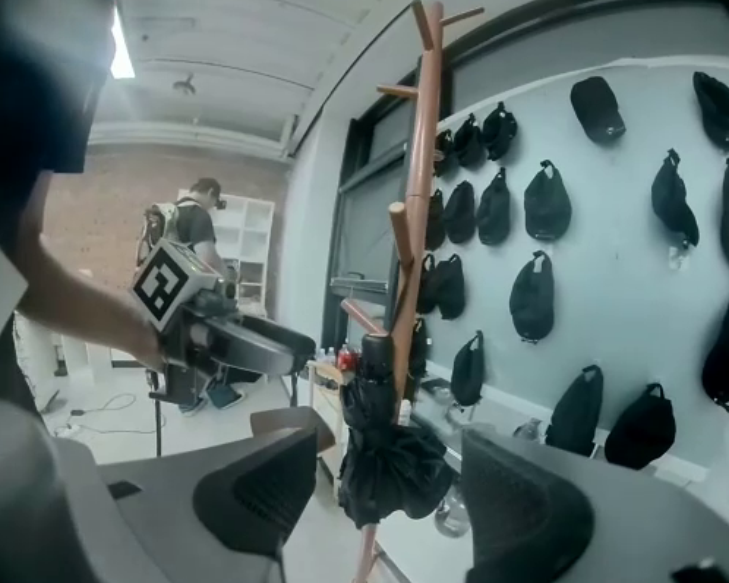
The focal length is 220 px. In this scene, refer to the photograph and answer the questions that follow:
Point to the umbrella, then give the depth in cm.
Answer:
(391, 466), 22.4 cm

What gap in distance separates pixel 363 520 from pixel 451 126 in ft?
4.677

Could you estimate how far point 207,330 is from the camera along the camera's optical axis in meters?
0.184

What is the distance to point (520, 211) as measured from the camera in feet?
2.136

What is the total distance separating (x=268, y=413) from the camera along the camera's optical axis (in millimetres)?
987

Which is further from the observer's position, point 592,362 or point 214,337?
point 592,362

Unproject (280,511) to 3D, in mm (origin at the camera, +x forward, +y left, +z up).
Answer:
(55, 33, -78)

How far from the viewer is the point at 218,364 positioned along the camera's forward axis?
21.9 cm

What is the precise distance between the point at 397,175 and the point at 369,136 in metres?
1.012

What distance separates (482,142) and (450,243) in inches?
17.24

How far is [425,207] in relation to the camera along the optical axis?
28.0cm

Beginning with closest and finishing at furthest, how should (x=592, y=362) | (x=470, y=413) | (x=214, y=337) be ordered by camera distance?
(x=214, y=337) → (x=592, y=362) → (x=470, y=413)

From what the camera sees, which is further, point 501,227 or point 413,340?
point 413,340

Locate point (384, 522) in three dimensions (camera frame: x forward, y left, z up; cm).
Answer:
(58.9, -5.4, -89.2)

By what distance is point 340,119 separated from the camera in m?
1.811

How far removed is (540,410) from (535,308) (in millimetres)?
330

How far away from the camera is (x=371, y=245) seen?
4.589ft

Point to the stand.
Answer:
[409,268]

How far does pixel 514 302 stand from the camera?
23.21 inches
